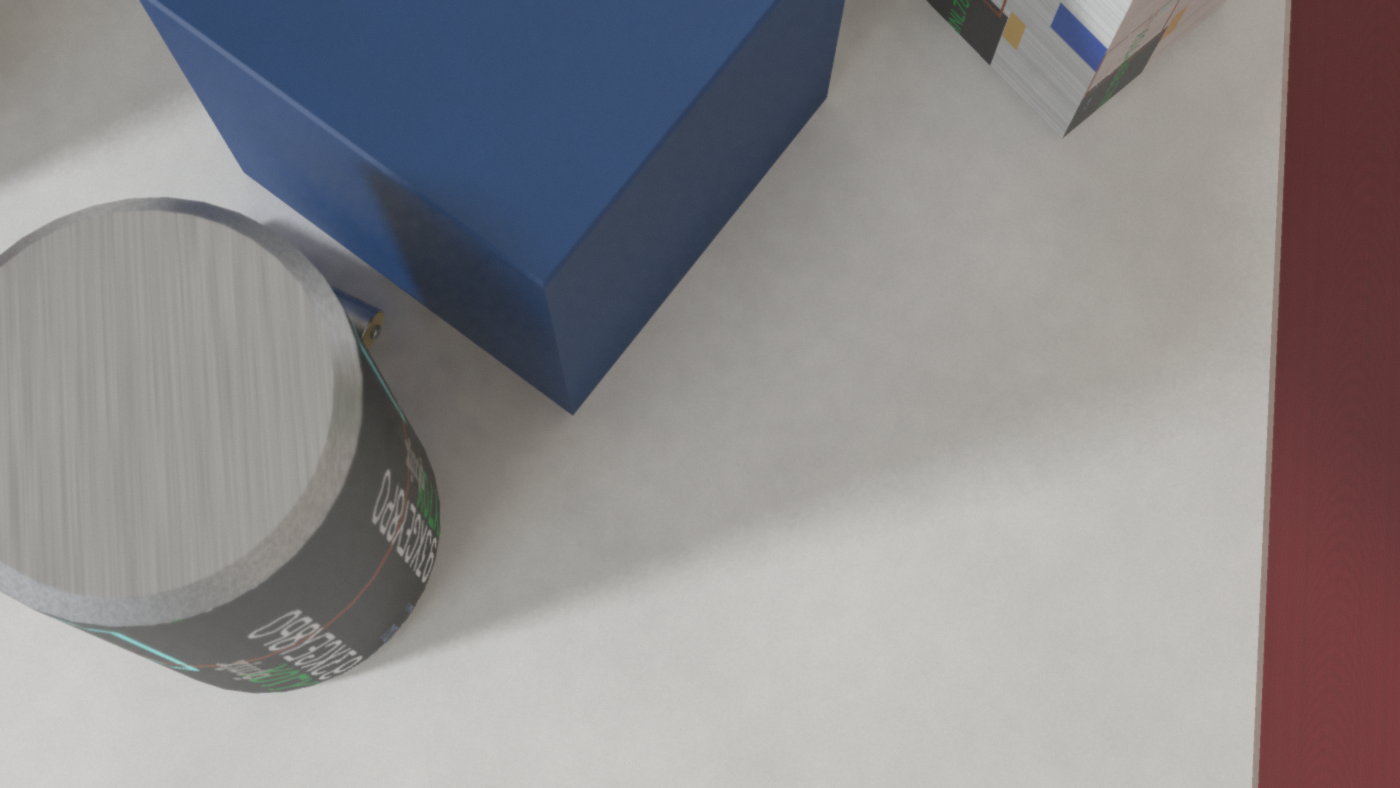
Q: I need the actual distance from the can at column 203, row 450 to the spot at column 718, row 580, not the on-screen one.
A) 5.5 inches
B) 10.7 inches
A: A
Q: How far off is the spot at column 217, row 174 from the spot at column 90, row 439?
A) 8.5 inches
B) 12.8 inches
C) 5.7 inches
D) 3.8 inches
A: C
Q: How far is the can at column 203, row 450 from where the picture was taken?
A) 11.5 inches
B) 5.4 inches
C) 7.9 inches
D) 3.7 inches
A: A
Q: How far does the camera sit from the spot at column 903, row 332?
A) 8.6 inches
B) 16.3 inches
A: B
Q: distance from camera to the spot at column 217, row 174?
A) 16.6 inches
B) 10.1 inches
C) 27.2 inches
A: A
